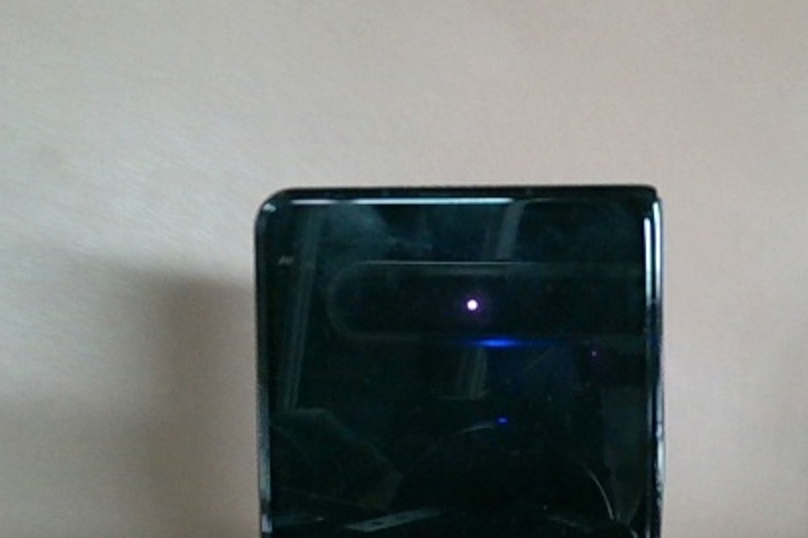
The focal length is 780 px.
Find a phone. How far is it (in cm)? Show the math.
Location: (461, 399)
Edge pixels: (261, 496), (661, 492)
Span in the image = √((661 − 261)² + (496 − 492)²) = 400 px
Physical span ≈ 7.0 cm
Depth = focal length × physical span ÷ span in the image = 780 × 7.0 ÷ 400 = 13.7 cm
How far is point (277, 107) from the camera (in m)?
0.23
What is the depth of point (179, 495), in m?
0.22
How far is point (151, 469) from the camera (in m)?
0.21
